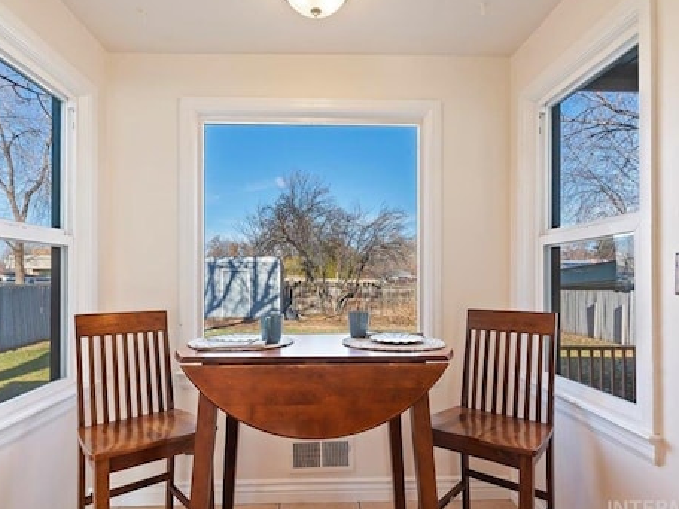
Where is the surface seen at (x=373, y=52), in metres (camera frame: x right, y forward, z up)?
(0.16, 2.43, 1.02)

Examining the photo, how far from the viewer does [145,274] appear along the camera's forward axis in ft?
7.65

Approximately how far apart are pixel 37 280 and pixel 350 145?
5.43 ft

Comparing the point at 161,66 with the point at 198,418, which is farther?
the point at 161,66

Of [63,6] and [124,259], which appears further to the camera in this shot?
[124,259]

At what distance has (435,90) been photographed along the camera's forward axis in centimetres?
249

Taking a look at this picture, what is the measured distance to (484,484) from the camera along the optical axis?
8.09 feet

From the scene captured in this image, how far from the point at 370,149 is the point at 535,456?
5.54 ft

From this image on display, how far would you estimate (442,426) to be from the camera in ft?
5.88

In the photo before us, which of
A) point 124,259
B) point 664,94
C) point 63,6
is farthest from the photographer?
point 124,259

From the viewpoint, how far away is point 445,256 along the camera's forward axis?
2.47 meters

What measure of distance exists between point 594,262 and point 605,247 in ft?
0.31

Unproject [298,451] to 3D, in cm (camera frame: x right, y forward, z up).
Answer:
(-22, 239, -103)

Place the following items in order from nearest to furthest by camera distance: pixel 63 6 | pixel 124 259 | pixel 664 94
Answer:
pixel 664 94, pixel 63 6, pixel 124 259

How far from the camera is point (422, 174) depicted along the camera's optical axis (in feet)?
8.45

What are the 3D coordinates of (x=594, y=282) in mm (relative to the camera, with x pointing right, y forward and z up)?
(1015, 1924, -113)

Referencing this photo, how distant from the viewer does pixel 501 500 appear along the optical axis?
2440 mm

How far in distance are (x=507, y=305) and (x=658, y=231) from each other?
1.03 meters

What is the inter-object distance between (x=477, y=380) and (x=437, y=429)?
407 millimetres

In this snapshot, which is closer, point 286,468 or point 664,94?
point 664,94

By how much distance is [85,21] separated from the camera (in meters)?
2.07

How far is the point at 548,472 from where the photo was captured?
180 cm

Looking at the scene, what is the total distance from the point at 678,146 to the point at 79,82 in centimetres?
230
